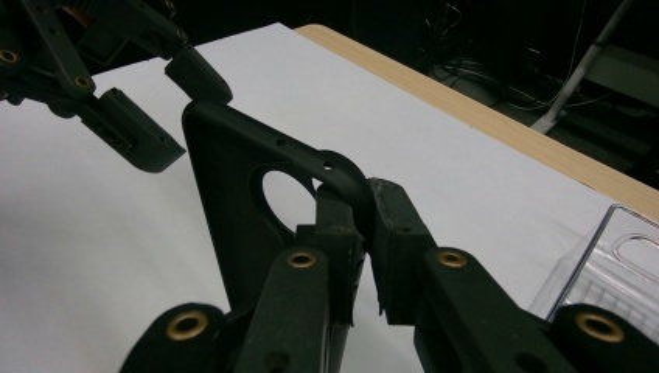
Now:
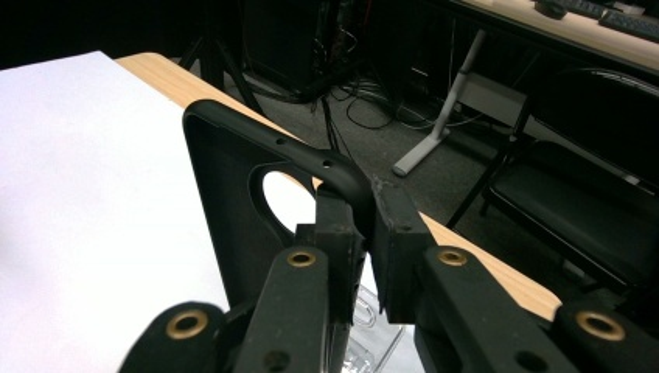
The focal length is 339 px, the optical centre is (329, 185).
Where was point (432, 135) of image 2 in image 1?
[547, 117]
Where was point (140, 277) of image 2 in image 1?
hidden
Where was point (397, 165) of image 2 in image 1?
hidden
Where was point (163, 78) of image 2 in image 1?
[337, 47]
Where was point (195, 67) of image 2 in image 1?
hidden
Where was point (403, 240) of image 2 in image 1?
on the gripper
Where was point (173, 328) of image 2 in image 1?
on the gripper
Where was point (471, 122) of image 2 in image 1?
[594, 102]
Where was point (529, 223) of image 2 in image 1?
out of view
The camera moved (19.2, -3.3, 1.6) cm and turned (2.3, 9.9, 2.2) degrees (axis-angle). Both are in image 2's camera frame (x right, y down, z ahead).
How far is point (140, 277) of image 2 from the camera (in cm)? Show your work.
Match in image 1: hidden, so can't triangulate
Estimated depth ≈ 30.9 cm
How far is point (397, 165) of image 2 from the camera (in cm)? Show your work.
Match in image 1: hidden, so can't triangulate
Estimated depth ≈ 149.7 cm
